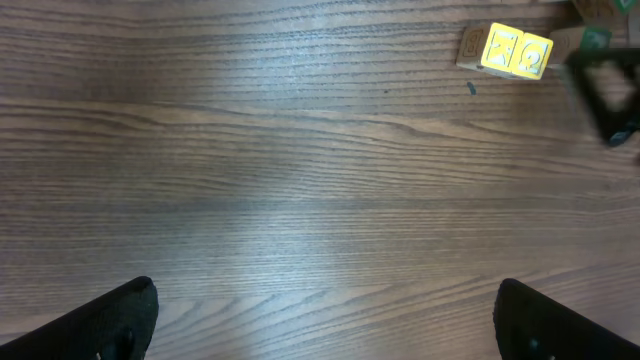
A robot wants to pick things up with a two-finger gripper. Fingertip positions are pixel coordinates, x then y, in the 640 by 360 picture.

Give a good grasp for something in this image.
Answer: [[484, 87], [505, 19]]

